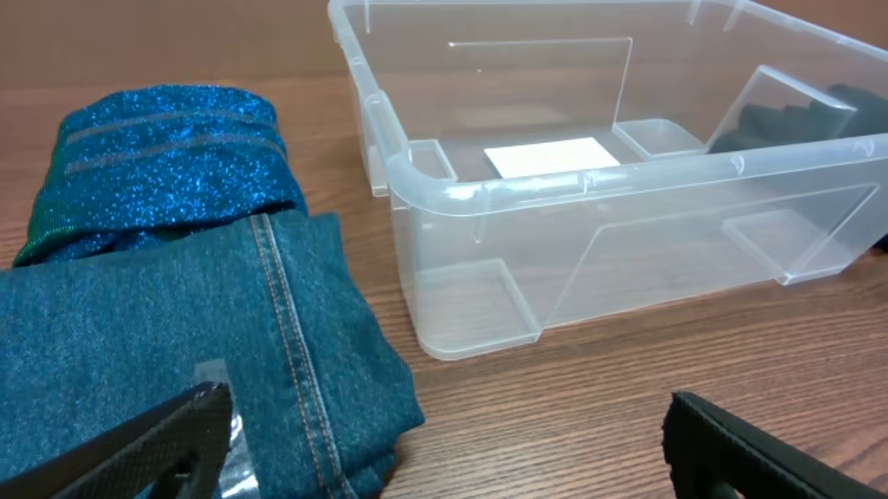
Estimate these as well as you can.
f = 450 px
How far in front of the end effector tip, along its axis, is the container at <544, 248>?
Looks like 12.4 cm.

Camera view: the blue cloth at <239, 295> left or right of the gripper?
Looks like left.

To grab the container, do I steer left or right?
Right for the container.

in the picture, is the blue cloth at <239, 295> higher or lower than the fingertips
In the picture, the blue cloth at <239, 295> appears higher than the fingertips.

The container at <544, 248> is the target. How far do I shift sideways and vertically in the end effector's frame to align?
The gripper should go 4.8 cm right and 2.2 cm down.

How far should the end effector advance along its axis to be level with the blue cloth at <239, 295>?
The blue cloth at <239, 295>: 10.8 cm.

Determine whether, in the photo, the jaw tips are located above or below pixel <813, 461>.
In the photo, the jaw tips are above pixel <813, 461>.

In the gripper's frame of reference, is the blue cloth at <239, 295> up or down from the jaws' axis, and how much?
Move 3.9 cm down.

